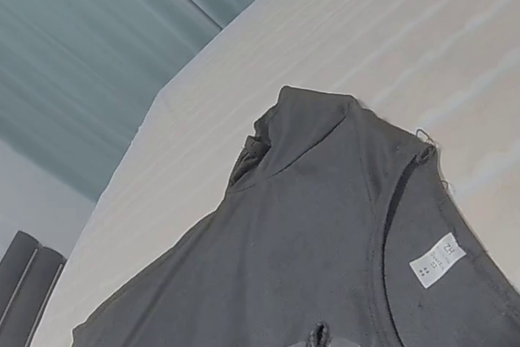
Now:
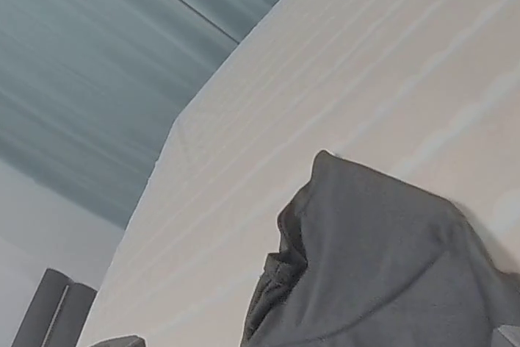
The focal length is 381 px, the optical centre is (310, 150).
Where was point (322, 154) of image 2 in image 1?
[285, 88]
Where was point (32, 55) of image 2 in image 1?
[26, 24]
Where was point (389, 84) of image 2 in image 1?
[332, 48]
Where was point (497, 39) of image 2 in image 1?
[394, 20]
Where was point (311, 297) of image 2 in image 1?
[272, 158]
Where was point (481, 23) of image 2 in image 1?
[389, 12]
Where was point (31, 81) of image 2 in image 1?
[22, 49]
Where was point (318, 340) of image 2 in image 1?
[275, 176]
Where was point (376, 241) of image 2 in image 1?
[311, 121]
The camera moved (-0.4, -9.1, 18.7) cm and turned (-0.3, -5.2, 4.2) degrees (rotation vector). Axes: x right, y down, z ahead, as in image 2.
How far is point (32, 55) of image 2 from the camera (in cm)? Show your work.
Match in image 1: (26, 24)
Lens distortion: too large to triangulate
Depth ≈ 160.1 cm
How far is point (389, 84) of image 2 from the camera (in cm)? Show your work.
Match in image 1: (332, 48)
Lens distortion: small
Corrected for the turn = (332, 48) rotated by (0.3, 5.2, -4.2) degrees = (359, 42)
Shift in y = 42 - 84 = -42 px
Pixels from centre = 42 - 150 = -108 px
Depth = (focal length · move down - pixels from centre · move ahead) / shift = (381 · (-9.1) - (-108) · 18.7) / (-42) = (-3467.1 - (-2019.6)) / (-42) = -1447.5 / (-42) = 34.5 cm
